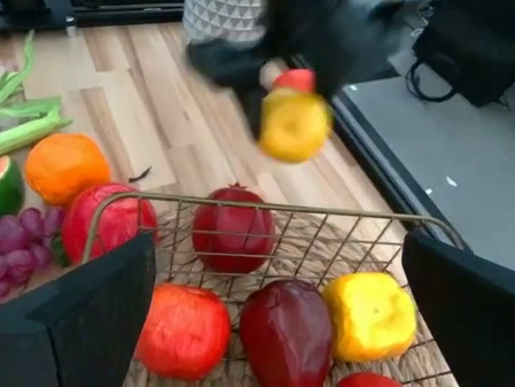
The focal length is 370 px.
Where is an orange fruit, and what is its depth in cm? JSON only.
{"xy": [65, 168], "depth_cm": 33.6}
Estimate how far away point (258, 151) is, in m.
0.494
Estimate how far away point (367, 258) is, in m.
0.429
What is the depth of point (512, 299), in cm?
6.9
